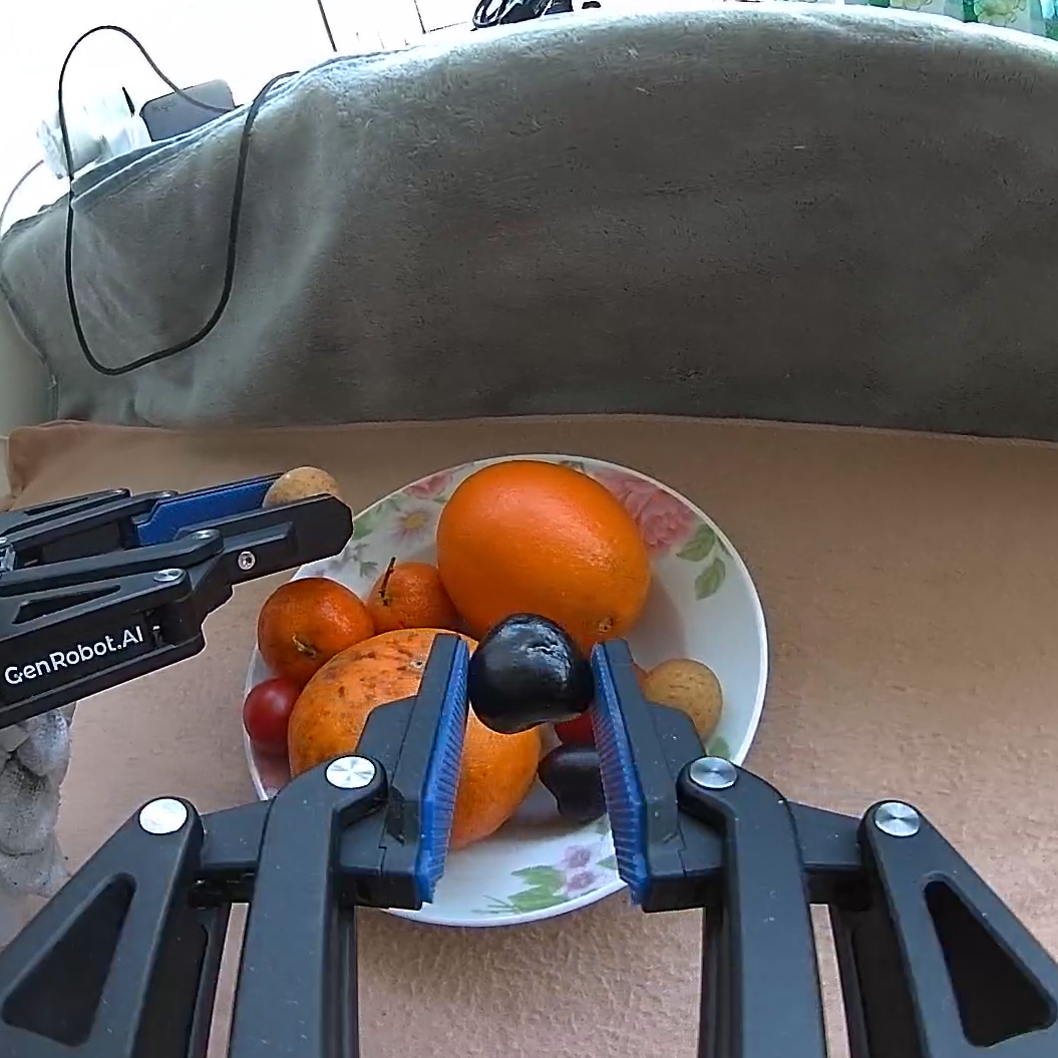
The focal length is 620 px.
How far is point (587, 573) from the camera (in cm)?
17.8
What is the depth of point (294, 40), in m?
0.723
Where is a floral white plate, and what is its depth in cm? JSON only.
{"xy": [538, 867], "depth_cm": 14.9}
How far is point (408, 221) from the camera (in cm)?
22.2
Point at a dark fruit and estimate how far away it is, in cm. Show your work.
Location: (526, 669)
Edge pixels: (512, 616), (539, 723)
Span in the image = √((539 − 512)² + (723 − 616)²) = 110 px
Physical span ≈ 2.2 cm
Distance from the camera = focal length × physical span ÷ span in the image = 620 × 2.2 ÷ 110 = 12.4 cm
